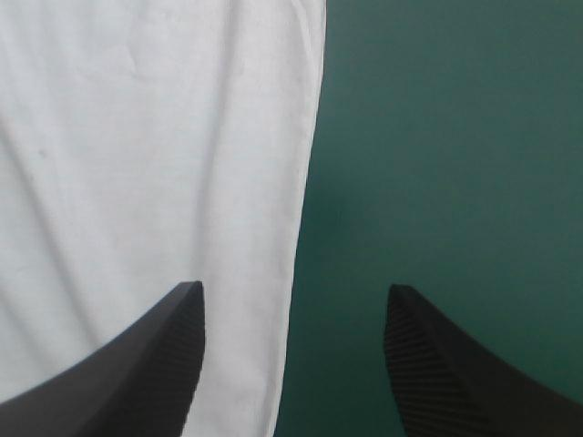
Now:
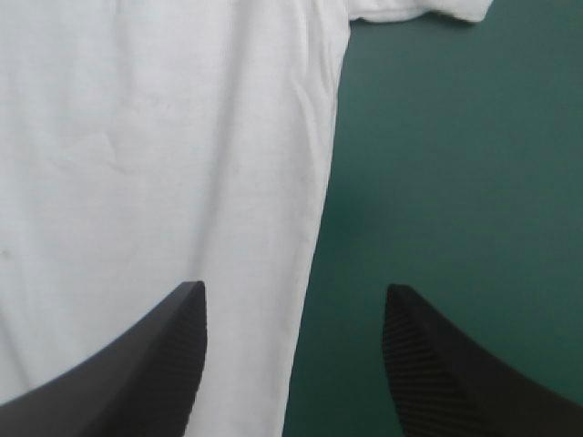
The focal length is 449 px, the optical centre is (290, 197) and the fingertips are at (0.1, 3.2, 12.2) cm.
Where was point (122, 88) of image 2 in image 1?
[139, 4]
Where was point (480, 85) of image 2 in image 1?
out of view
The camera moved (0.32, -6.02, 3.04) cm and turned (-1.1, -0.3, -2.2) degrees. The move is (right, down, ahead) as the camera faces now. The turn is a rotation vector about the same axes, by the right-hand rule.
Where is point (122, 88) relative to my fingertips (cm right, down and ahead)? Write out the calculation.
Match in image 1: (139, 4)
Lens distortion: small
Corrected for the turn = (139, 4) rotated by (1.1, 0.3, 2.2) degrees = (148, -12)
Parallax in y = -12 - 88 = -100 px
Pixels from centre = -12 - 197 = -209 px
Depth = (focal length × move down - pixels from centre × move ahead) / parallax = (449 × (-6.02) - (-209) × 3.04) / (-100) = (-2702.98 - (-635.36)) / (-100) = -2067.62 / (-100) = 20.7 cm
Right of the camera = (x - centre x) × depth / focal length = (122 - 290) × 20.7 / 449 = -7.7 cm
Down from the camera = (y - centre y) × depth / focal length = (88 - 197) × 20.7 / 449 = -5.0 cm
Offset = (right, down, depth) - fingertips = (-7.7, -5.0, 20.7) - (0.1, 3.2, 12.2) = (-7.8, -8.2, 8.5) cm
Between the fingers? no
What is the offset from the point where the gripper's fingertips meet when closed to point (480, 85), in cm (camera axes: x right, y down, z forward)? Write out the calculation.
Match in image 1: out of view, so can't triangulate
Depth ≈ 21.1 cm
Right of the camera = (x - centre x) × depth / focal length = (480 - 290) × 21.1 / 449 = 8.9 cm
Down from the camera = (y - centre y) × depth / focal length = (85 - 197) × 21.1 / 449 = -5.3 cm
Offset = (right, down, depth) - fingertips = (8.9, -5.3, 21.1) - (0.1, 3.2, 12.2) = (8.8, -8.5, 8.9) cm
Between the fingers? no
